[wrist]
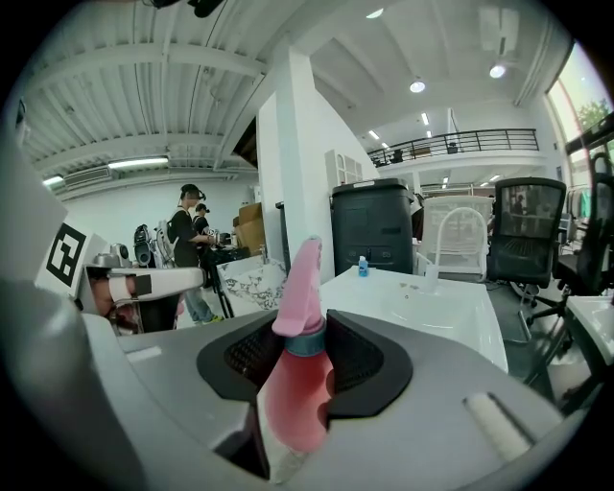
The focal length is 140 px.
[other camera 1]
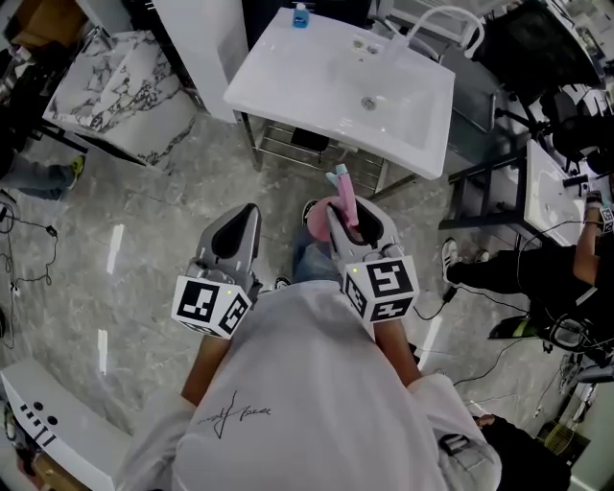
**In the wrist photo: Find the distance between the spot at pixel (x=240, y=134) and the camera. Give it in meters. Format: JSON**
{"answer_m": 1.95}

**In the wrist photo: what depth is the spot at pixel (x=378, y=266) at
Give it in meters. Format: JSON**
{"answer_m": 0.91}

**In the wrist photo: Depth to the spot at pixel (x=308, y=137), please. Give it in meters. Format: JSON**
{"answer_m": 0.82}

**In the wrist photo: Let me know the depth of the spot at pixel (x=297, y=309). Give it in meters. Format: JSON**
{"answer_m": 0.08}

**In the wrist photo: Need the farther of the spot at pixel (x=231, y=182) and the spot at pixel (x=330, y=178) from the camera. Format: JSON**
{"answer": "spot at pixel (x=231, y=182)"}

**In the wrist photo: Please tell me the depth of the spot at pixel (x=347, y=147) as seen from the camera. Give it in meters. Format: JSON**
{"answer_m": 2.54}

